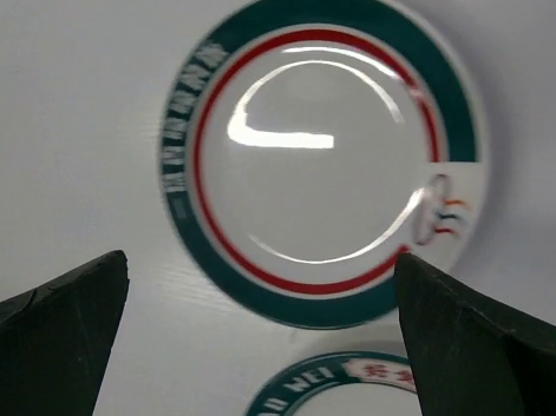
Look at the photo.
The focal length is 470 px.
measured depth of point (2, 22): 37.8 cm
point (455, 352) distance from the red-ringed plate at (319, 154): 19.7 cm
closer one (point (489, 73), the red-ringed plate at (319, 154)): point (489, 73)
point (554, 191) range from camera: 23.7 cm
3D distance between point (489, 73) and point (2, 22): 37.5 cm
